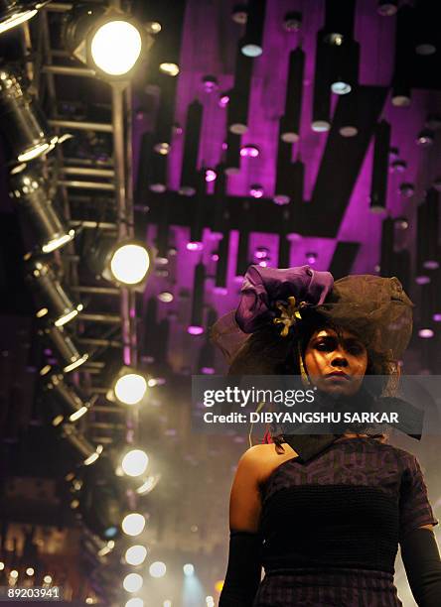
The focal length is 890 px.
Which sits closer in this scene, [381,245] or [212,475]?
[381,245]

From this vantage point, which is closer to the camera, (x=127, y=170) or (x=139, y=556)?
(x=127, y=170)

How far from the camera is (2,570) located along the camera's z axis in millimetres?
8625

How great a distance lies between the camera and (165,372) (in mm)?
7641

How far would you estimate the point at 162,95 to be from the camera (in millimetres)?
3947

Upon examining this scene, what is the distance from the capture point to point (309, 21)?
4.50m

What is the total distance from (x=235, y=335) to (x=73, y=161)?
2.49 metres

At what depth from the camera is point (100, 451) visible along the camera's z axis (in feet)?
21.3

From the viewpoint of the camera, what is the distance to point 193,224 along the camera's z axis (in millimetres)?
5086

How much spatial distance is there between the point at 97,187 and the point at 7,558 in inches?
249

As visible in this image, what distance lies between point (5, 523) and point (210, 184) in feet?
17.2

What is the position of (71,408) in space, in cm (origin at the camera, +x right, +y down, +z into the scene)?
(-91, 64, 542)

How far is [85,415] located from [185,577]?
638 cm

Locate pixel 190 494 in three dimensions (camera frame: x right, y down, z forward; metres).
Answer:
(-0.30, 1.91, 8.94)

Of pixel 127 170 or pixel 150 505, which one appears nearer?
pixel 127 170

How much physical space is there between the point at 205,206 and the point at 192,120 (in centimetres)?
82

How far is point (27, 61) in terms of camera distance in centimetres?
310

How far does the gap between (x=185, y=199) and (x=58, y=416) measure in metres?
1.66

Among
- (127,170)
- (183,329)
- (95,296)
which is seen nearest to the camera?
(127,170)

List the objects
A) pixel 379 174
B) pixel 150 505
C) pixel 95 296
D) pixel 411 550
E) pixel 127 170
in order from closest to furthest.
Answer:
pixel 411 550, pixel 127 170, pixel 379 174, pixel 95 296, pixel 150 505

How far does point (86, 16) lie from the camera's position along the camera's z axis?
280cm

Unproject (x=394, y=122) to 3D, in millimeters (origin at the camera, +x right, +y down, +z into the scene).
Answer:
(1032, -1073, 5285)

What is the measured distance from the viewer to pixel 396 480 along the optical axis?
48.2 inches
